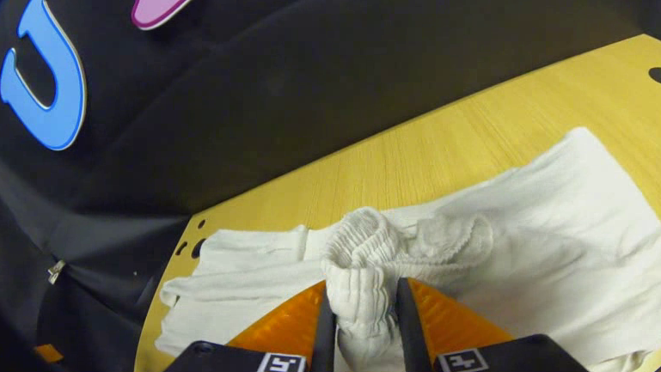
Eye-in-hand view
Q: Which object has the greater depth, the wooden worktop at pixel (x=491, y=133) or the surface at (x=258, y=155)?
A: surface at (x=258, y=155)
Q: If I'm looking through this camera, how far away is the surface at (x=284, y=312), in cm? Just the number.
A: 10.5
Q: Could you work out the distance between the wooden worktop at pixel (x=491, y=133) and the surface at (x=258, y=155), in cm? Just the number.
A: 35.6
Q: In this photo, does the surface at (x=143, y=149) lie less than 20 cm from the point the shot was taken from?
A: No.
